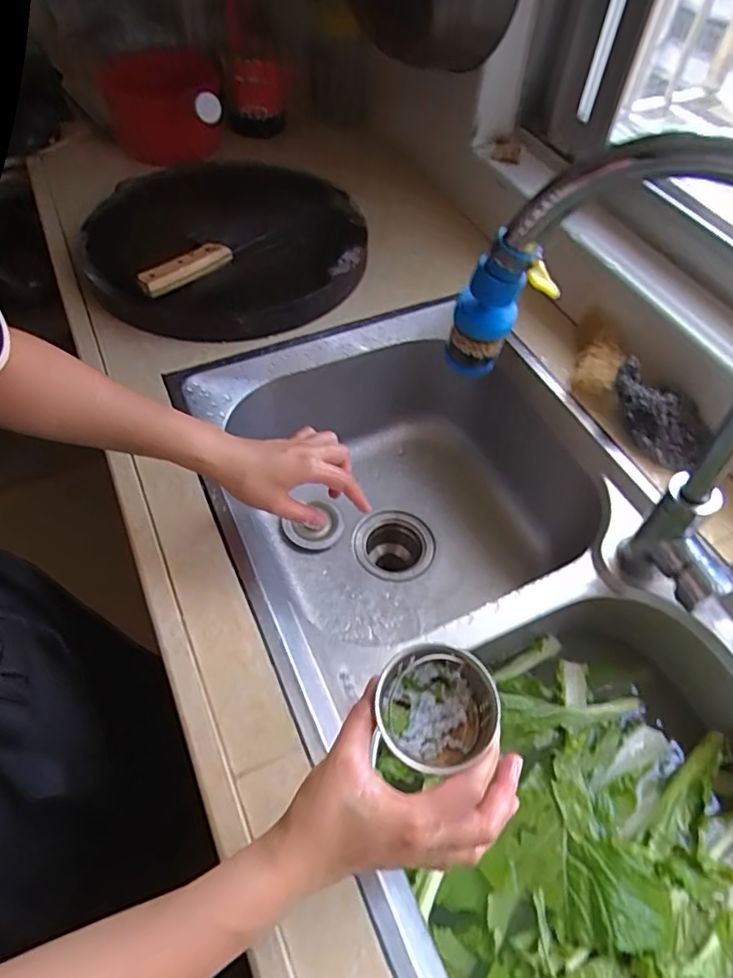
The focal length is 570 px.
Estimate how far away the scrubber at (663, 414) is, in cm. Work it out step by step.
Endpoints: (614, 383), (707, 449)
True size ≈ 12.5 cm
Size in pixels = sqrt((707 - 614)^2 + (449 - 383)^2) = 114 px
Distance = focal length * true size / size in pixels = 570 * 12.5 / 114 = 62.5 cm
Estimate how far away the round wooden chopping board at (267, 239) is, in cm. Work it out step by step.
Endpoints: (75, 252), (367, 252)
True size ≈ 40.7 cm
Size in pixels = 367 - 75 = 292 px
Distance = focal length * true size / size in pixels = 570 * 40.7 / 292 = 79.4 cm
